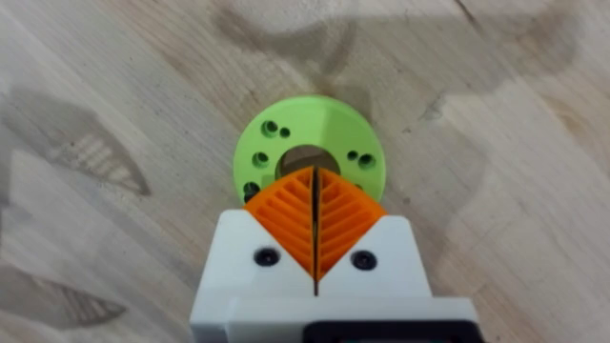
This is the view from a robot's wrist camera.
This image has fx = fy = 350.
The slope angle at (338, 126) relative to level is 1 deg.
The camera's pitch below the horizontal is 71 deg.
